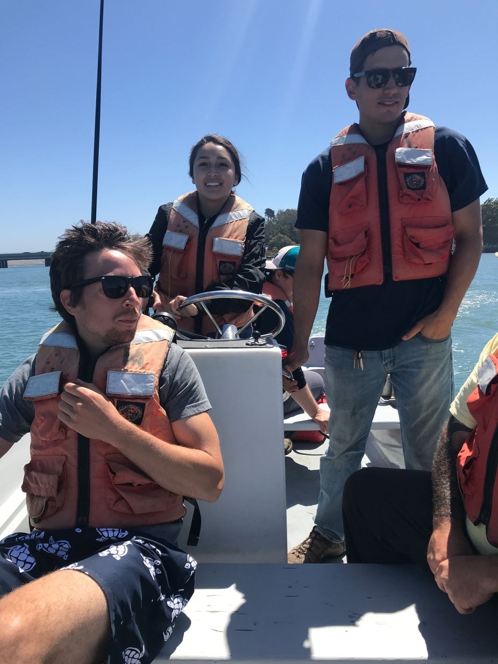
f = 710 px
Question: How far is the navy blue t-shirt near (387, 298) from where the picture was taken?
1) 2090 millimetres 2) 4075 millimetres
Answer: 1

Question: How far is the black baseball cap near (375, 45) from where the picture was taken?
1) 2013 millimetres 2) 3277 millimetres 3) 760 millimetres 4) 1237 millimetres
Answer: 1

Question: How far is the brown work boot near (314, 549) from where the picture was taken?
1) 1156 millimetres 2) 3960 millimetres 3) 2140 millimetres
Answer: 3

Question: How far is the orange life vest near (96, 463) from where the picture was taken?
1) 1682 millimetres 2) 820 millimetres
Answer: 1

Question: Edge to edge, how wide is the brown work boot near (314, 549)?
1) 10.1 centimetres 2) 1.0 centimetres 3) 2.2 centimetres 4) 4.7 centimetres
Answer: 1

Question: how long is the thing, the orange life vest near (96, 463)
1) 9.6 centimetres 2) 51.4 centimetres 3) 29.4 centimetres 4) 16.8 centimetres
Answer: 2

